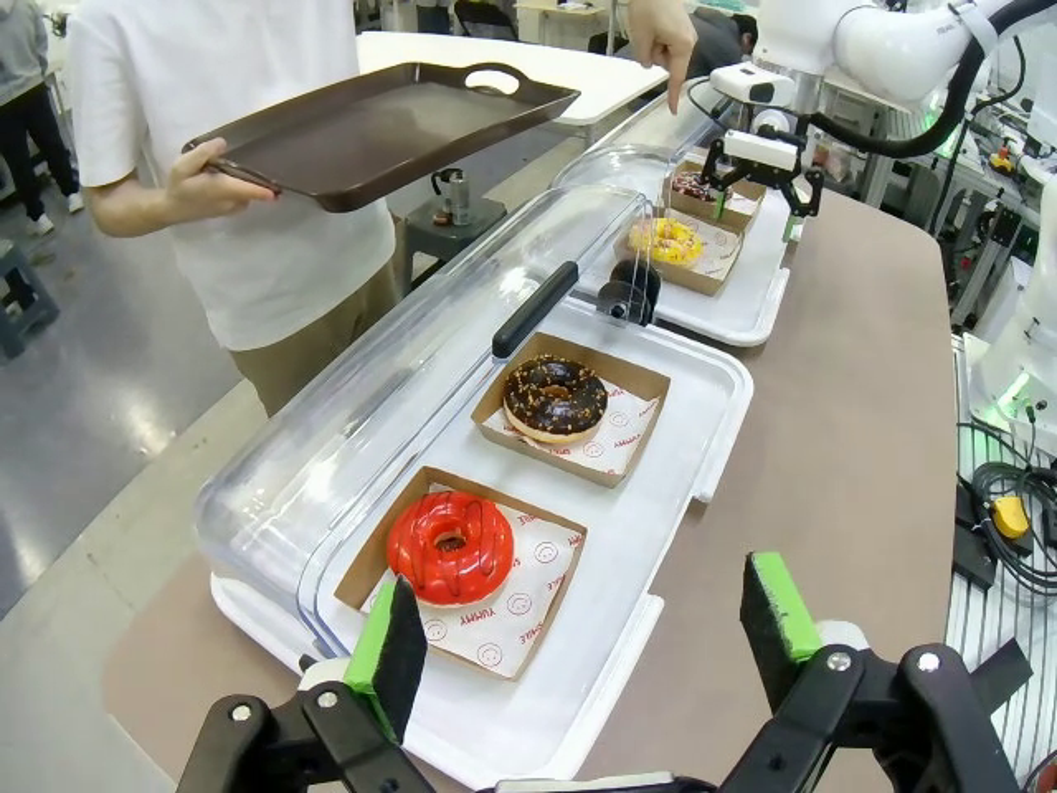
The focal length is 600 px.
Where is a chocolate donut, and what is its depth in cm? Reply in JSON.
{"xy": [555, 400], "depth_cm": 52.0}
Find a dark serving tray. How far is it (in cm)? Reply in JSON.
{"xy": [309, 136], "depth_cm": 56.0}
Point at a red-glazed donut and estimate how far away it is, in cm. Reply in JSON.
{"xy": [453, 537], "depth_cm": 42.8}
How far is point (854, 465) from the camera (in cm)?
52.1
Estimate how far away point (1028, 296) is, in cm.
69.0
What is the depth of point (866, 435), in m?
0.547
